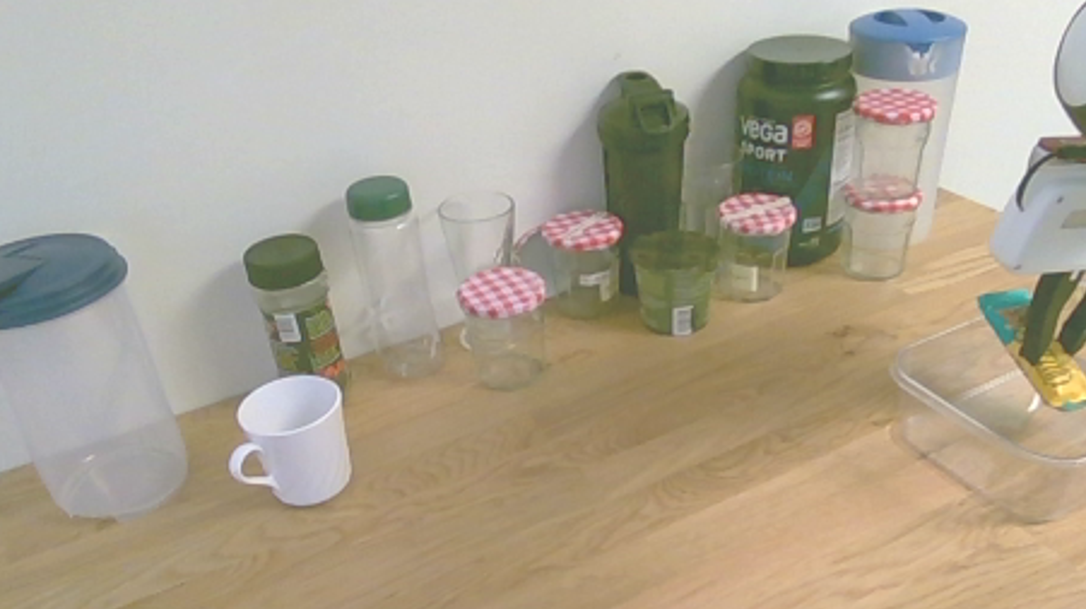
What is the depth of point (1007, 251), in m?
0.696
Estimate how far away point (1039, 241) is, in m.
0.687
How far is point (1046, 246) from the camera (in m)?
0.692
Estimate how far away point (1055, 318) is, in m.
0.756
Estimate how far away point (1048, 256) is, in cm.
69.9
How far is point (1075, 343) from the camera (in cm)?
78.9
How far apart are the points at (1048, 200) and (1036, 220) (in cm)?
1.5
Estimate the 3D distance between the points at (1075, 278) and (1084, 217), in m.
0.060
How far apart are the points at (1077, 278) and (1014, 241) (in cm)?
8.3
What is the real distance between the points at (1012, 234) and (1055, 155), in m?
0.060
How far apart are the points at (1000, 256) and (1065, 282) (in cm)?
7.1
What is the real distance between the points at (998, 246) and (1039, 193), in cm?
4.8
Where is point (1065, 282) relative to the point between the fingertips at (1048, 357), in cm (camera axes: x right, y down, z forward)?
-2.2, -5.3, -6.9
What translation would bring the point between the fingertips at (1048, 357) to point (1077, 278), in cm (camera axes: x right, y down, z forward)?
-1.3, -5.6, -6.9
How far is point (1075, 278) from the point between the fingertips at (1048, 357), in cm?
9.1
